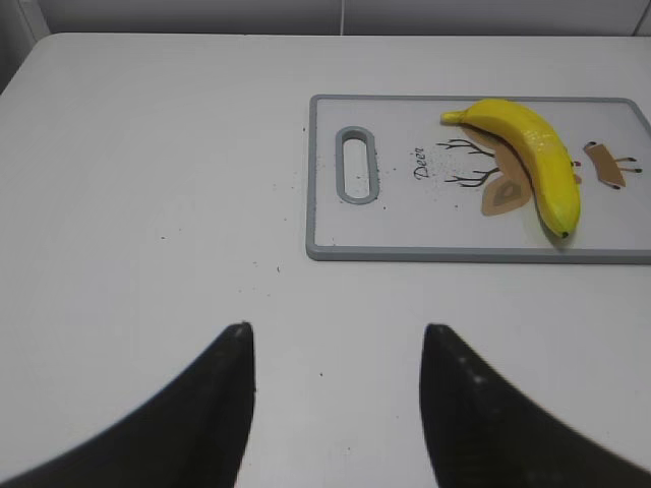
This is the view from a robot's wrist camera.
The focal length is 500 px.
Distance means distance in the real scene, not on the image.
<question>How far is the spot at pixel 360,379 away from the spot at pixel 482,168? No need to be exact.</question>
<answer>25 cm.</answer>
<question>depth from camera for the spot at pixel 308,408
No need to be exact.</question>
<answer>34 cm.</answer>
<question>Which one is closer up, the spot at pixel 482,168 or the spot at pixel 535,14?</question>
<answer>The spot at pixel 482,168.</answer>
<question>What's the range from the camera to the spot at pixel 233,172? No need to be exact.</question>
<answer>49 cm.</answer>
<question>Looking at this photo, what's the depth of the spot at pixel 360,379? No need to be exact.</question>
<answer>36 cm.</answer>
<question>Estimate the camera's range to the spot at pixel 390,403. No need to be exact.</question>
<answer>35 cm.</answer>
